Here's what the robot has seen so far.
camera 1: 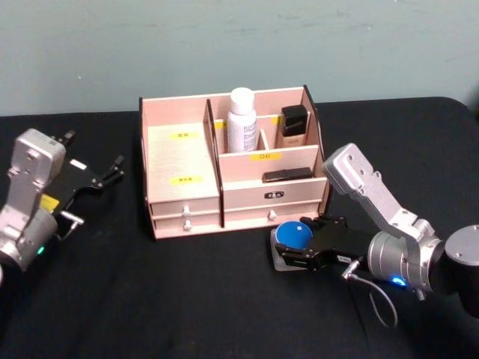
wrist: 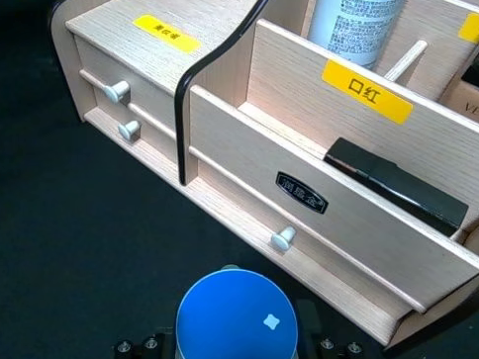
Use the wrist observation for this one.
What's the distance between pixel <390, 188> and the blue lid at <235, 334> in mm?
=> Just about 111mm.
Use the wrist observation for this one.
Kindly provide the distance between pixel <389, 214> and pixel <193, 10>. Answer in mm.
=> My estimate is 190mm.
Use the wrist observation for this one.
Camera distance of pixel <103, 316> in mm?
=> Around 218mm.
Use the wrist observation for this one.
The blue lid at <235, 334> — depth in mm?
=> Approximately 166mm.
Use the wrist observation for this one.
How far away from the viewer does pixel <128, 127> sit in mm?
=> Estimated at 276mm.
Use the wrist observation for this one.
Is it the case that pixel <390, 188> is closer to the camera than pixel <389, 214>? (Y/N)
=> N
